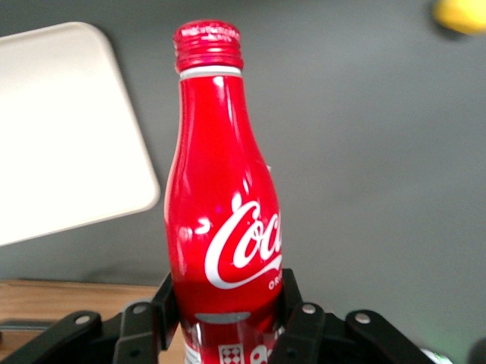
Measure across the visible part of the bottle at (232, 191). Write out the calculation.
Actual size ≈ 4.5 cm
Edges: (165, 194), (275, 190)
Size in the image = √((275 − 165)² + (194 − 190)²) = 110 px
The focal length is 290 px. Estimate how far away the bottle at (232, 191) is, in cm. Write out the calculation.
Distance = focal length × actual size / size in the image = 290 × 4.5 / 110 = 11.9 cm
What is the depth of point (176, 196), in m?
0.114
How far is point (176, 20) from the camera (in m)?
0.384
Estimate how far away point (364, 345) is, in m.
0.090
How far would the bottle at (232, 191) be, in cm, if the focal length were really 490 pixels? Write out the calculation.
Distance = focal length × actual size / size in the image = 490 × 4.5 / 110 = 20.0 cm
